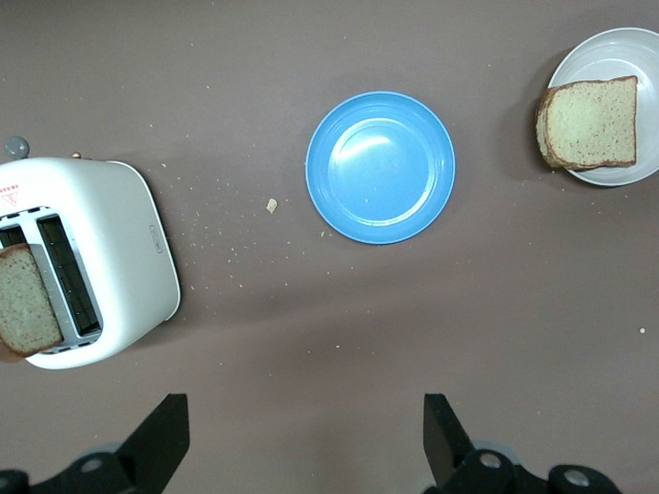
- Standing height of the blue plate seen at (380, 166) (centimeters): 1.9
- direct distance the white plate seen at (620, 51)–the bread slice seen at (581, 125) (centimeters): 12.0
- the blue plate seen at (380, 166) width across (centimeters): 19.7
